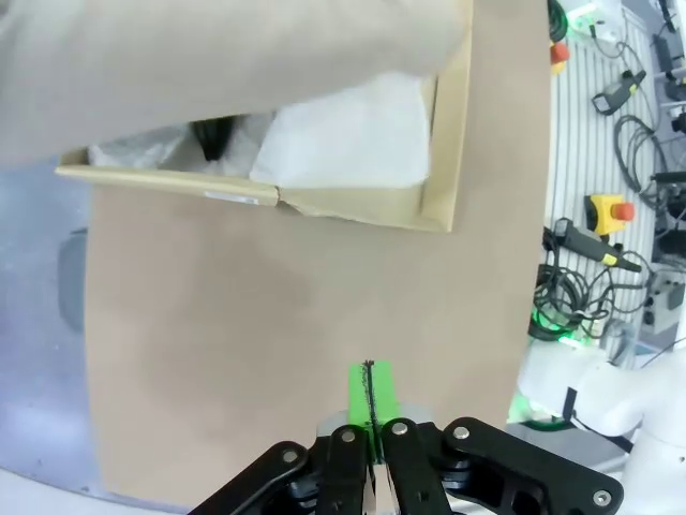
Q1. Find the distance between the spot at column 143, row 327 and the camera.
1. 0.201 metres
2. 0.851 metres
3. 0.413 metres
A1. 3

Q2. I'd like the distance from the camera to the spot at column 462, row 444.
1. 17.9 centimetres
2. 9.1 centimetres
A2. 2

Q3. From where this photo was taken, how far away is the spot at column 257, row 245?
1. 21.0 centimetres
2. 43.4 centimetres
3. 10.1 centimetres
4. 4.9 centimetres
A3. 2

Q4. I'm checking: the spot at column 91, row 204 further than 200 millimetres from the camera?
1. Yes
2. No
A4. 1

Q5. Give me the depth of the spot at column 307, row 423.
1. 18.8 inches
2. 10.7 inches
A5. 1

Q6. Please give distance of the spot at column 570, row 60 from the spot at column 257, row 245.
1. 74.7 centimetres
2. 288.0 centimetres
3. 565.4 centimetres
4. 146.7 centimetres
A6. 1

